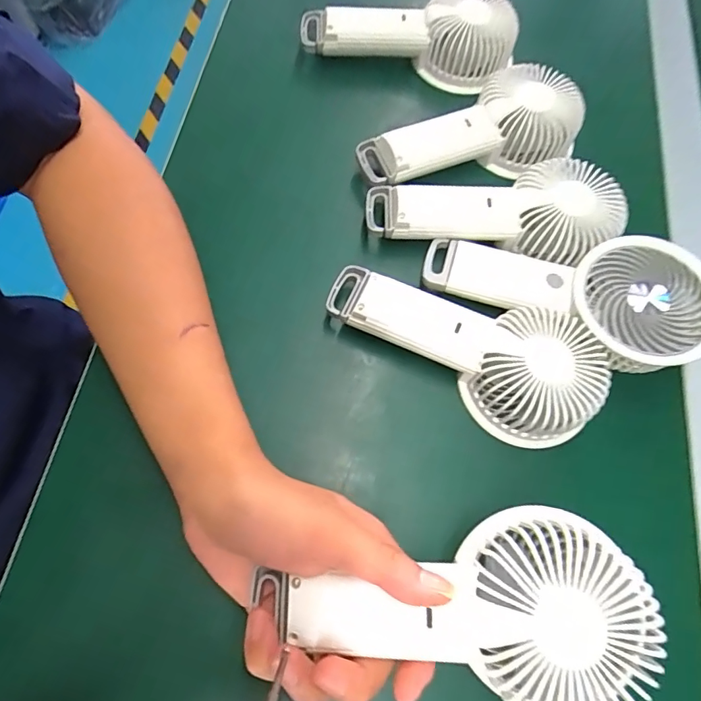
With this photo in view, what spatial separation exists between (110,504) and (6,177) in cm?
20.5

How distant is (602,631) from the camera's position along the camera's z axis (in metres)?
0.19

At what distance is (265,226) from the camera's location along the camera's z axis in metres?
0.64

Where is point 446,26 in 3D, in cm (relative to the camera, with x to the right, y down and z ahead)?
(8.1, -27.2, 39.1)

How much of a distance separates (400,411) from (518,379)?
0.08 meters

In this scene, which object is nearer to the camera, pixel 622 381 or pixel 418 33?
pixel 622 381

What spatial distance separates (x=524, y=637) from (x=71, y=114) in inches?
13.75

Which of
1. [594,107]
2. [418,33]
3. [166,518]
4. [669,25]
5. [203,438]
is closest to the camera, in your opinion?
[203,438]

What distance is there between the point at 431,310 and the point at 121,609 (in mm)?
248

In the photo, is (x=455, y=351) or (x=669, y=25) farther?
(x=669, y=25)

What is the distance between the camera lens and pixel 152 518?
0.27 metres

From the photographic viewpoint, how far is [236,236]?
0.67m

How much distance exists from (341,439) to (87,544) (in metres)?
0.16

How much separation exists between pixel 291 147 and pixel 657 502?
1.547ft

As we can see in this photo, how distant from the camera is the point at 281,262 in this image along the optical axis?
661mm

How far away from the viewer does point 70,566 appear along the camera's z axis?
25.7 centimetres

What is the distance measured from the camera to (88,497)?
266 mm

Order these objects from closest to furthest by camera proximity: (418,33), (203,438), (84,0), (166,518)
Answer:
1. (203,438)
2. (166,518)
3. (418,33)
4. (84,0)

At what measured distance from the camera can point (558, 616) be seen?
19.6cm

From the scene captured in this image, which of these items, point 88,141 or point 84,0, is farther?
point 84,0

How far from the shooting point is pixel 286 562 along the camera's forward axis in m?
0.21

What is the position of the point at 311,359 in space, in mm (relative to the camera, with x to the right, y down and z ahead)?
(-27, 6, 326)

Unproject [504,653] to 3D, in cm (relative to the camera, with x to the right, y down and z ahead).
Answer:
(6.5, 12.8, 19.6)
